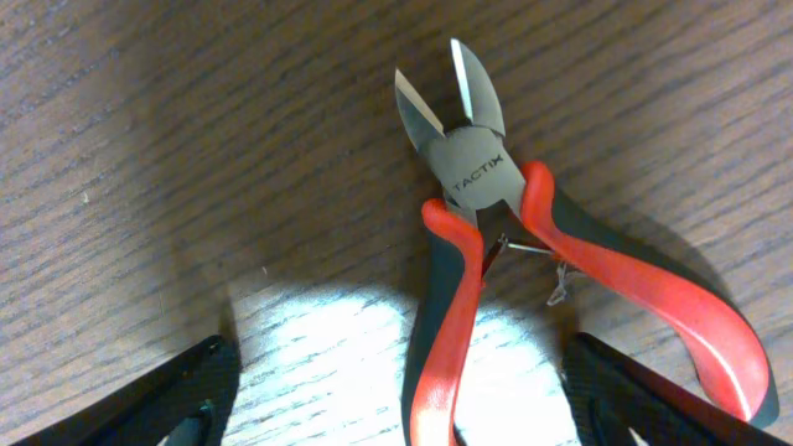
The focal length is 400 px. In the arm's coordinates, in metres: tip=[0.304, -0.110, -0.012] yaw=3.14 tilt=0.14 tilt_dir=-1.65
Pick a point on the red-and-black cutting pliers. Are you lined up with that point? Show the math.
Red-and-black cutting pliers: at (477, 172)
Where the gripper would land: (391, 362)
Error right in the image ≈ 0.016 m
Error up in the image ≈ 0.048 m
Image right, in the arm's axes = (cos(yaw), sin(yaw)) = (cos(3.14), sin(3.14)) = (-1.000, 0.002)
Image up, in the arm's axes = (-sin(yaw), cos(yaw)) = (-0.002, -1.000)
Move = error right × image right + error up × image up = 0.016 × (-1.000, 0.002) + 0.048 × (-0.002, -1.000) = (-0.016, -0.048) m
Target = tip + move = (0.304, -0.110) + (-0.016, -0.048) = (0.288, -0.158) m
Length of the move = √((-0.016)² + (-0.048)²) = 0.051 m
Lined up (within 0.02 m)? 0.051 ≥ 0.02, so no
